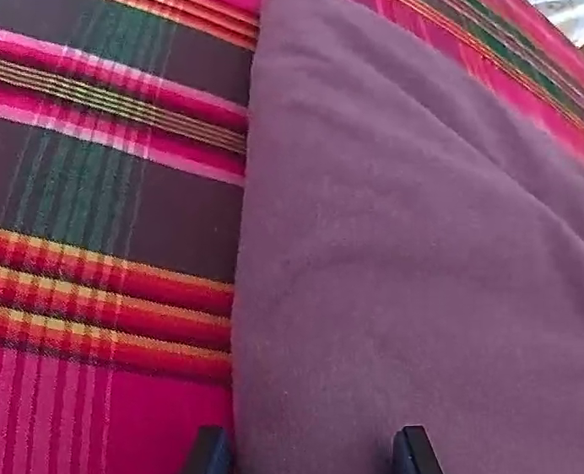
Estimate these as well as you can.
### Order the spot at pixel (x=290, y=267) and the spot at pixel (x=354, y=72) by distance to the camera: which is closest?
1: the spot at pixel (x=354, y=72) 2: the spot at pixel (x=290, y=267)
2: the spot at pixel (x=290, y=267)

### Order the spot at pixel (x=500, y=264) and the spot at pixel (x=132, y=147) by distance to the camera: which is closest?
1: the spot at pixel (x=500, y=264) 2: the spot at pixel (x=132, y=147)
2: the spot at pixel (x=132, y=147)

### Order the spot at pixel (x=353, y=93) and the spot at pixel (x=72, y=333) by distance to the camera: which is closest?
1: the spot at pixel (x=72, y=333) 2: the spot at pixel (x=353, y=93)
1: the spot at pixel (x=72, y=333)

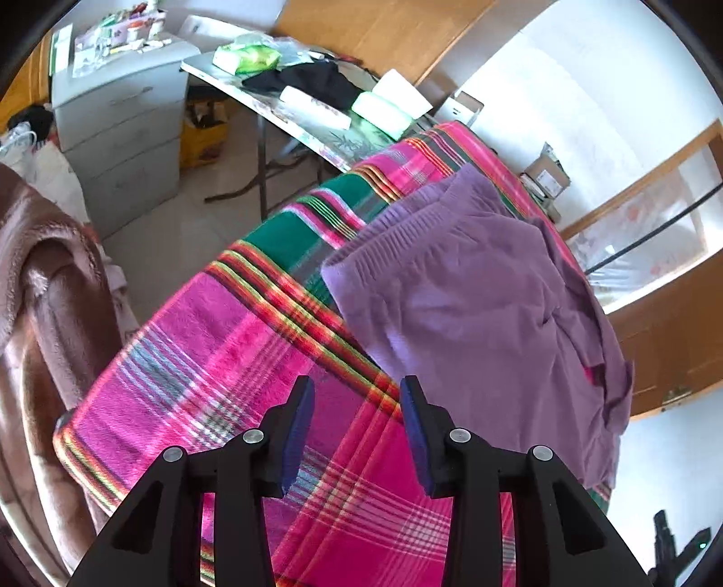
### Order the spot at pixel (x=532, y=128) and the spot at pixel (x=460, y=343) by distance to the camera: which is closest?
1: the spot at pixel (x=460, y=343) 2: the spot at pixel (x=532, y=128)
1: the spot at pixel (x=460, y=343)

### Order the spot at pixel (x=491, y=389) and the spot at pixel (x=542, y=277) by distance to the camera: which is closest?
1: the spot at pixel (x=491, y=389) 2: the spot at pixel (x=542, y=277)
1: the spot at pixel (x=491, y=389)

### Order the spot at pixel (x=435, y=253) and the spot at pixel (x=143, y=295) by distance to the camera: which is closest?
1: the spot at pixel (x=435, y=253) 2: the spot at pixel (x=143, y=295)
1: the spot at pixel (x=435, y=253)

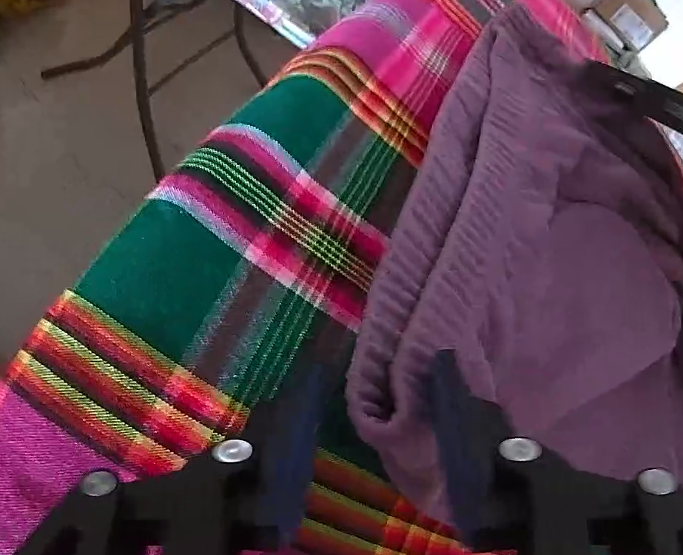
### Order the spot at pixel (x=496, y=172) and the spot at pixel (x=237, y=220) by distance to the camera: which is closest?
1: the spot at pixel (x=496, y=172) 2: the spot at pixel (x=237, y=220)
2: the spot at pixel (x=237, y=220)

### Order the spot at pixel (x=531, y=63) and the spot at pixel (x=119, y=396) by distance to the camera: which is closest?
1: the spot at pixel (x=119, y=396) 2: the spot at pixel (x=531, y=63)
1: the spot at pixel (x=119, y=396)

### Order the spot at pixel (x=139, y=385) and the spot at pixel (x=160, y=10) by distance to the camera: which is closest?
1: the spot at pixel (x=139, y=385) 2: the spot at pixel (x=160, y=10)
1: the spot at pixel (x=139, y=385)

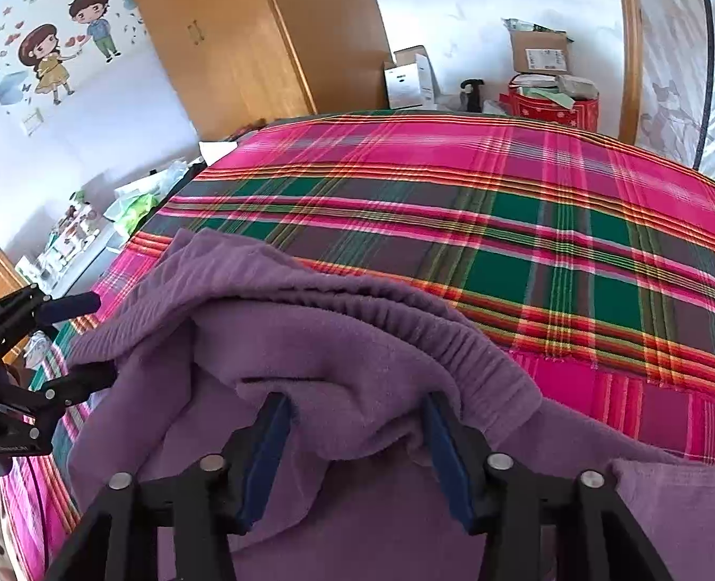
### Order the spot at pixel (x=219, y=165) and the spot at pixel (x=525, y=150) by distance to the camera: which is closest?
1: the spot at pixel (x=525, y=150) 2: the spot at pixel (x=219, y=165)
1: the spot at pixel (x=525, y=150)

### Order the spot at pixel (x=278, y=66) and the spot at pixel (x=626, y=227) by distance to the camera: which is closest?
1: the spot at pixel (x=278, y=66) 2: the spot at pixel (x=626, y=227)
2: the spot at pixel (x=626, y=227)

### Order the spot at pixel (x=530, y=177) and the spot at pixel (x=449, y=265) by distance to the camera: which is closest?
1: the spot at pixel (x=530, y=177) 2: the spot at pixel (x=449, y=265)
2: the spot at pixel (x=449, y=265)

